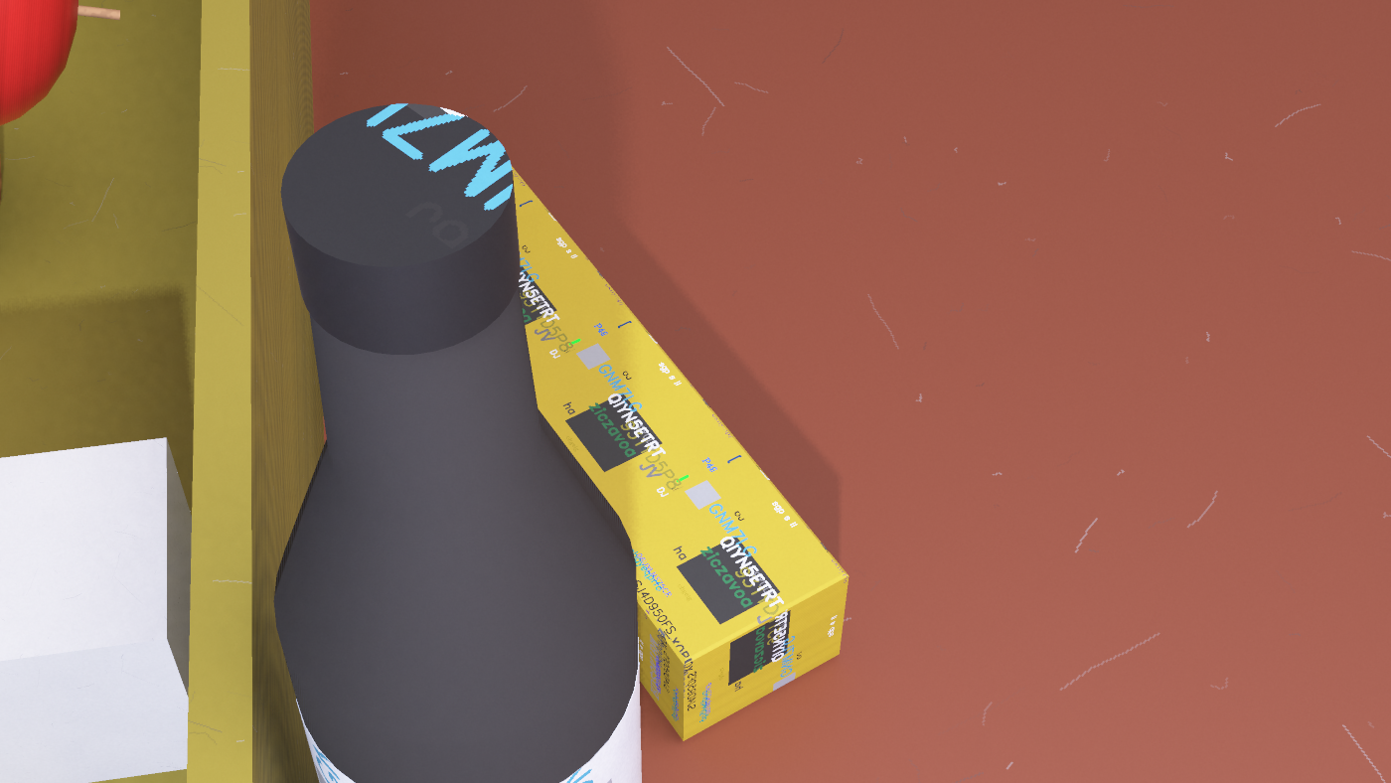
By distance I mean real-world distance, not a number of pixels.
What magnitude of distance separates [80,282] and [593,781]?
279 millimetres

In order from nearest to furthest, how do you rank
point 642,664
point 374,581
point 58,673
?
point 374,581
point 58,673
point 642,664

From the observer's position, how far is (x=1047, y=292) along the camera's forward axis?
1.839 ft

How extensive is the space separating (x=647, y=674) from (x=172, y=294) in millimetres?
182

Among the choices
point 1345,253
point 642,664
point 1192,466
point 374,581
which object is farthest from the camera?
point 1345,253

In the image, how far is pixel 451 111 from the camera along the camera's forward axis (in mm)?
268

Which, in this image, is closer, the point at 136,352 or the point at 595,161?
the point at 136,352

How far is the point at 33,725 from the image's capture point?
435 mm

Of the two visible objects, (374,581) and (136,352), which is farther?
(136,352)

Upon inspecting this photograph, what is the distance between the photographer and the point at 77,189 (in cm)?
57.8

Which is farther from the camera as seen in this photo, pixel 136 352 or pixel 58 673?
pixel 136 352

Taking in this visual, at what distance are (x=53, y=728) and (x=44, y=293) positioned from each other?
158mm

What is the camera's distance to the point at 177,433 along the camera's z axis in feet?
1.712

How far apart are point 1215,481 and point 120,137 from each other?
0.329 m

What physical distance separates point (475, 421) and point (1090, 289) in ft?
1.044

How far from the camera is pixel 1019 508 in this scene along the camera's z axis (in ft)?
1.683

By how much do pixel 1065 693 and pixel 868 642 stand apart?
0.048 metres

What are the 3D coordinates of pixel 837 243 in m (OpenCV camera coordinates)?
(0.041, -0.042, 0.572)

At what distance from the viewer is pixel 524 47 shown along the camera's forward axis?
2.047 ft

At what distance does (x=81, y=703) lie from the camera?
0.432m

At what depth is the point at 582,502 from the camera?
0.314 meters

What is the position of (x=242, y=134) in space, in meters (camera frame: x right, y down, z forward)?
(-0.096, -0.055, 0.425)

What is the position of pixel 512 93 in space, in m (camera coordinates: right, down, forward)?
(-0.056, -0.091, 0.610)
